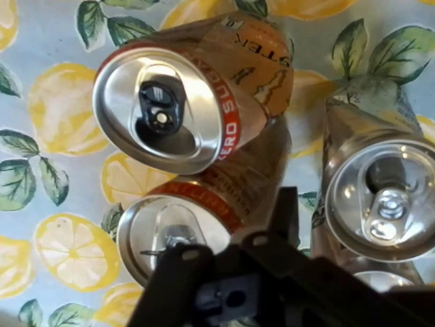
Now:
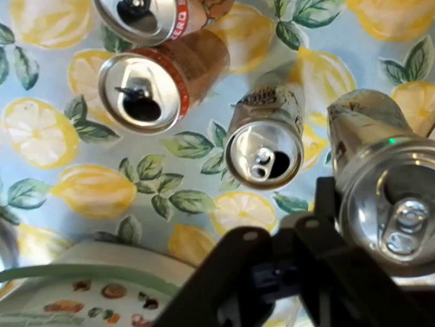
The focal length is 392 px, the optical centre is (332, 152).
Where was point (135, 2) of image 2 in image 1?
[160, 117]
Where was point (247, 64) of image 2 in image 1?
[312, 142]
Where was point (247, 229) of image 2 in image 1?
on the gripper
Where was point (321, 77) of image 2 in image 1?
hidden
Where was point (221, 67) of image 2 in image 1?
[285, 159]
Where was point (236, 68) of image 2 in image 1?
[300, 149]
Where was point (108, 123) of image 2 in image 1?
hidden
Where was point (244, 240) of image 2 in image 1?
on the gripper
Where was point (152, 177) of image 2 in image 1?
hidden
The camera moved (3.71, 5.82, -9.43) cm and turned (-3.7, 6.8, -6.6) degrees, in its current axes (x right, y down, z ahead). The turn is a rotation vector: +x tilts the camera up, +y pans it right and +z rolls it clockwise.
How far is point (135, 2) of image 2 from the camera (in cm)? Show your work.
Match in image 1: (160, 117)
Lens distortion: small
Corrected for the turn = (160, 117) rotated by (3.7, -6.8, 6.6) degrees = (106, 64)
Shift in y = 64 − 2 = 62 px
Pixels from centre = 64 − 152 = -88 px
Depth = (focal length × move down − pixels from centre × move ahead) ÷ shift = (392 × 5.82 − (-88) × (-9.43)) ÷ 62 = (2281.44 − 829.84) ÷ 62 = 1451.6 ÷ 62 = 23.4 cm
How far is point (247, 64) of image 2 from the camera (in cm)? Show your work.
Match in image 1: (312, 142)
Lens distortion: small
Corrected for the turn = (312, 142) rotated by (3.7, -6.8, 6.6) degrees = (268, 111)
Shift in y = 111 − 64 = 47 px
Pixels from centre = 111 − 152 = -41 px
Depth = (focal length × move down − pixels from centre × move ahead) ÷ shift = (392 × 5.82 − (-41) × (-9.43)) ÷ 47 = (2281.44 − 386.63) ÷ 47 = 1894.81 ÷ 47 = 40.3 cm
